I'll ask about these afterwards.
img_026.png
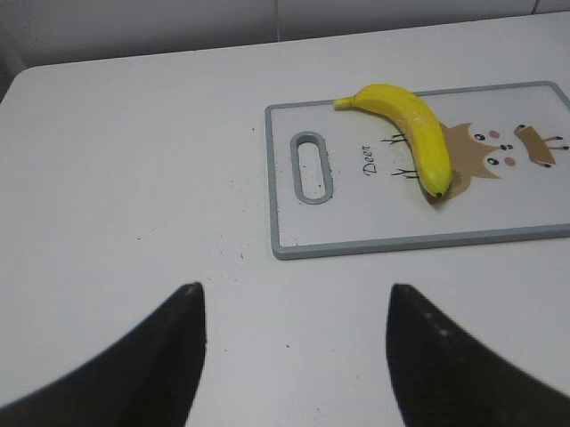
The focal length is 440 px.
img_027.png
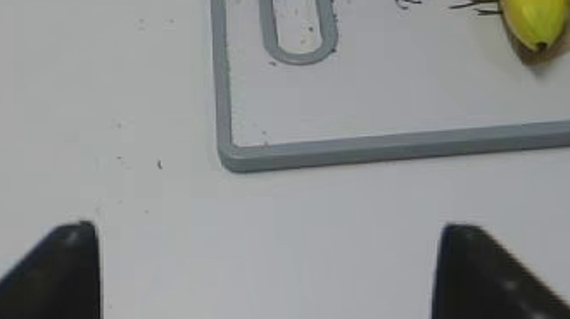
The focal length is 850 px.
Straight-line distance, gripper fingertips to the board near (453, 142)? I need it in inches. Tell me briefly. Distance from the fingertips to the board near (453, 142): 11.9 inches.
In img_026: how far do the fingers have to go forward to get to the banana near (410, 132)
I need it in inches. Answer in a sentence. Depth-wise, along the approach, the banana near (410, 132) lies in front of the fingers by 14.6 inches.
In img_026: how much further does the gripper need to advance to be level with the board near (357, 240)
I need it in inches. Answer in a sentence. Moving straight along its axis, the tool tip reaches the level of the board near (357, 240) after 10.7 inches.
